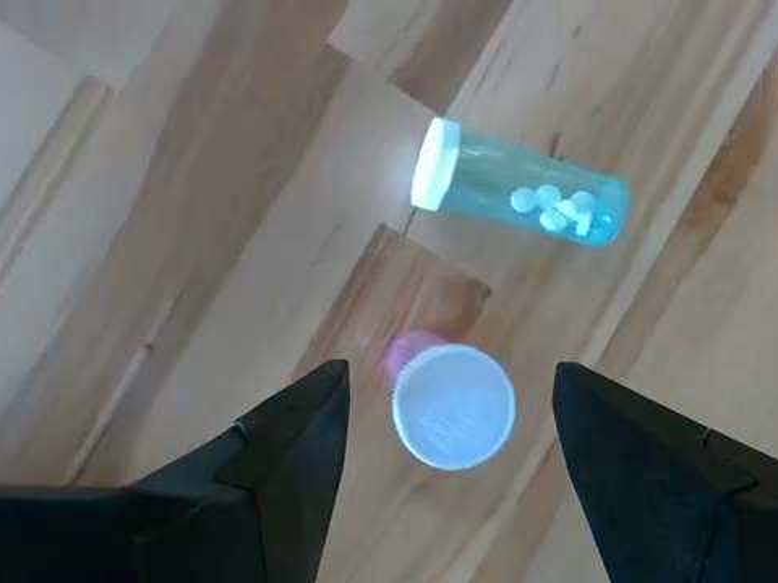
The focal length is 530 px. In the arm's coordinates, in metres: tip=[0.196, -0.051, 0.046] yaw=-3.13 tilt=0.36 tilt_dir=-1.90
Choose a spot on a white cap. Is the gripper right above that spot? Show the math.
White cap: at (454, 391)
Spot straight below the gripper: (452, 379)
Gap right in the image ≈ 0.001 m
Gap up in the image ≈ -0.002 m
Image right, in the arm's axes = (cos(yaw), sin(yaw)) = (cos(-3.13), sin(-3.13)) = (-1.000, -0.012)
Image up, in the arm's axes = (-sin(yaw), cos(yaw)) = (0.012, -1.000)
Move = gap right × image right + gap up × image up = 0.001 × (-1.000, -0.012) + (-0.002) × (0.012, -1.000) = (-0.001, 0.002) m
Goal = tip + move = (0.196, -0.051) + (-0.001, 0.002) = (0.195, -0.049) m
Length of the move = √((-0.001)² + 0.002²) = 0.002 m
Lined up (within 0.02 m)? 0.002 < 0.02, so yes
